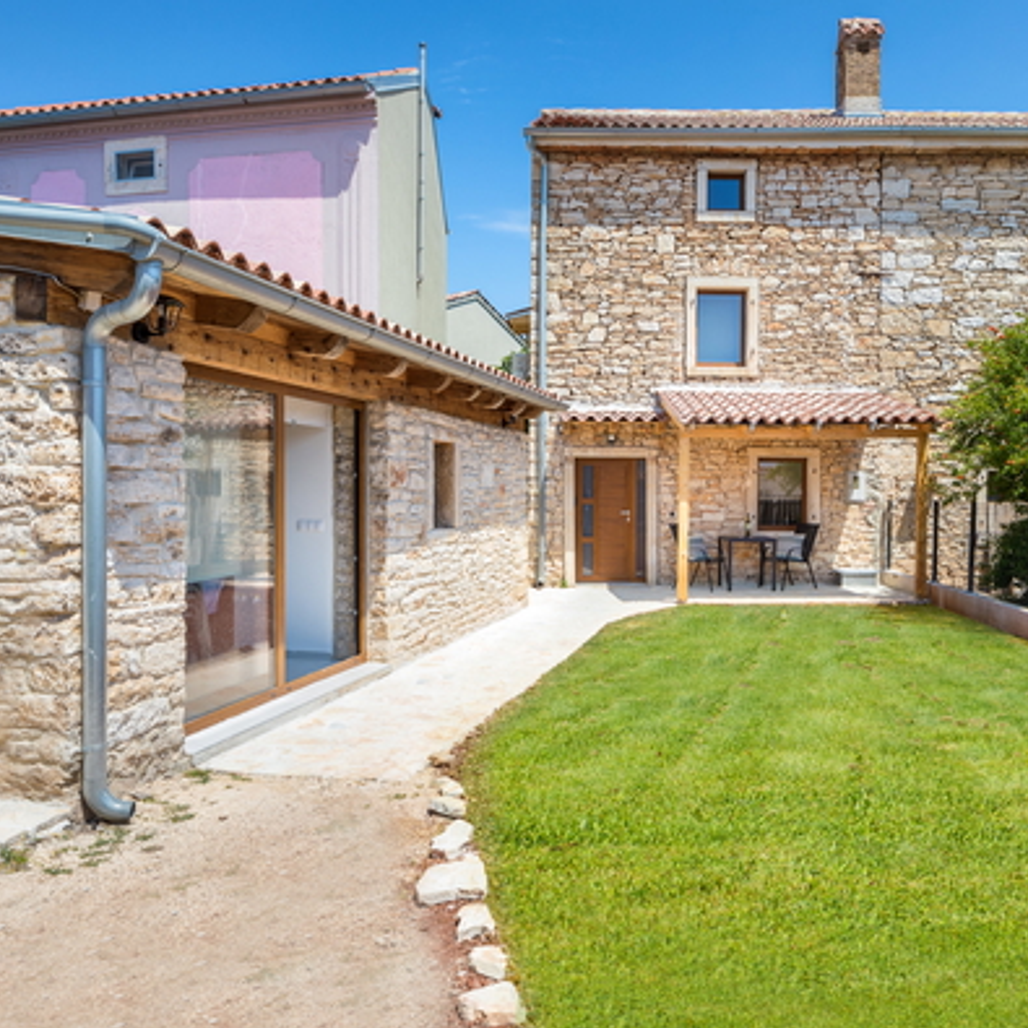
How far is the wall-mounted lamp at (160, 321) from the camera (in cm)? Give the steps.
Edges: (178, 299), (138, 342)
True size ≈ 28.5 cm
Apparent size = √((178 − 138)² + (342 − 299)²) = 59 px
Focal length ≈ 900 px
Distance from the camera = focal length × true size ÷ apparent size = 900 × 28.5 ÷ 59 = 434.7 cm
